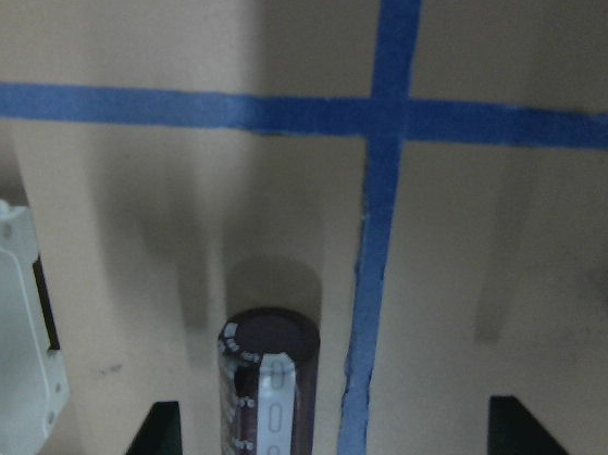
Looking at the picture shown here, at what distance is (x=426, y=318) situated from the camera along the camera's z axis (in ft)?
0.530

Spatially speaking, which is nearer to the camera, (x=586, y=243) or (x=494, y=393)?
(x=586, y=243)

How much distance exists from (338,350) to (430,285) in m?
0.038

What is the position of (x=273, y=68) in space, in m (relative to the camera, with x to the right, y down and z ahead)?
(-0.008, -0.042, 0.132)

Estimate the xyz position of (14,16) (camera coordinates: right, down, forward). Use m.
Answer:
(-0.075, -0.055, 0.128)

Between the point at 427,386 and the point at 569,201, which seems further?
the point at 427,386

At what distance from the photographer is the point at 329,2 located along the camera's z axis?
0.125 m

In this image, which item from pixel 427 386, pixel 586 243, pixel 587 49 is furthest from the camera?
pixel 427 386

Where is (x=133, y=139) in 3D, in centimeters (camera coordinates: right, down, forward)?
(-4.8, -2.5, 14.1)

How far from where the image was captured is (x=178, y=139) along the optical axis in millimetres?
140

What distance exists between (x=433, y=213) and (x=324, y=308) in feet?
0.150

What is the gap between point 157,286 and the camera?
0.160 meters

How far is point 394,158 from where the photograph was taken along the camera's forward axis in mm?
140

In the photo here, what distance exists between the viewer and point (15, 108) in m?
0.138

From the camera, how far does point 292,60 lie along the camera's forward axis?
5.14 inches

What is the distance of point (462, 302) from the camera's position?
0.159m

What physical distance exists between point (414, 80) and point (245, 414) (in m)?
0.102

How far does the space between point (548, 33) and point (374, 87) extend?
44mm

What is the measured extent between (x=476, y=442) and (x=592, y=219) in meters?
0.090

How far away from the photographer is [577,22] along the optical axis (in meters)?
0.125

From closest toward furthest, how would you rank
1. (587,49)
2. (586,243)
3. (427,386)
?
(587,49) < (586,243) < (427,386)

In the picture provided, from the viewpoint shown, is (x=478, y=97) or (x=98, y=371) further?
(x=98, y=371)

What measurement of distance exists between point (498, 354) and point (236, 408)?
87 mm
